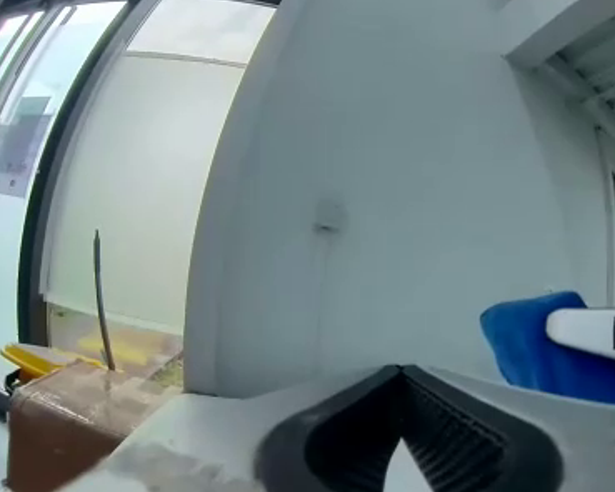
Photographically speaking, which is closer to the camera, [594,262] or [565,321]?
[565,321]

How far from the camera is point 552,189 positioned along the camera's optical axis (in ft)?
2.69

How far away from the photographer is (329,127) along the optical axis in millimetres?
763

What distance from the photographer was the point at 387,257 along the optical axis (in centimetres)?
75.0

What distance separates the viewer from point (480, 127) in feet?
2.63

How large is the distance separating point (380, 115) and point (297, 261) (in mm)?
554

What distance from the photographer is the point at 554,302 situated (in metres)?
0.12

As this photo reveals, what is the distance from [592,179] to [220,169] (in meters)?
1.95

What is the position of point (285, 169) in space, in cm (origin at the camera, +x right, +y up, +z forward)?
(-6.9, 22.3, 74.7)

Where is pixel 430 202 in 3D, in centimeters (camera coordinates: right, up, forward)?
(40.7, 14.9, 76.8)

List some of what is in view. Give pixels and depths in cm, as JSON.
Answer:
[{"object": "cloth", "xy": [540, 344], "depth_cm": 11.8}]

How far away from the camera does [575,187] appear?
840 millimetres

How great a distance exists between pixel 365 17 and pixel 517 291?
4.280ft

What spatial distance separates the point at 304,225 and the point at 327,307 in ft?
0.80

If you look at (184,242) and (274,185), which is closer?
(274,185)

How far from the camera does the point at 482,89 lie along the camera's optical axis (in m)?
0.82

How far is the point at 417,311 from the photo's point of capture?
743mm
